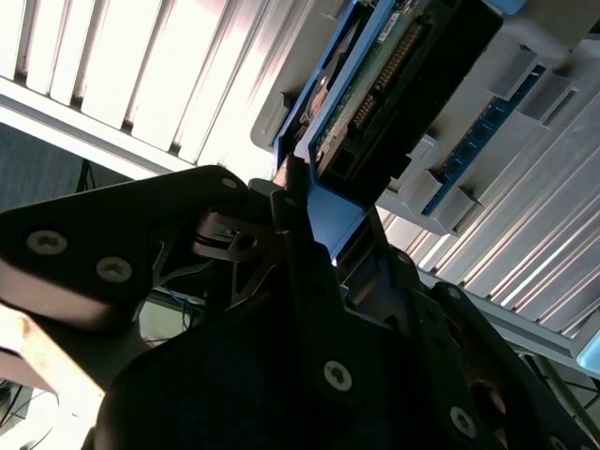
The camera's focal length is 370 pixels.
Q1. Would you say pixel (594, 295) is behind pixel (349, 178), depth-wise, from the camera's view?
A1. Yes.

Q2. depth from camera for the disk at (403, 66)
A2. 11.2 cm.

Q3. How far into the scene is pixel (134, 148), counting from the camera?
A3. 30.1 cm.

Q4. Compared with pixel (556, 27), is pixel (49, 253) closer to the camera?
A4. Yes.

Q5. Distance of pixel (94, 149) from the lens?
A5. 29.8 cm.

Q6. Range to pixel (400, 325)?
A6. 9.3 cm.

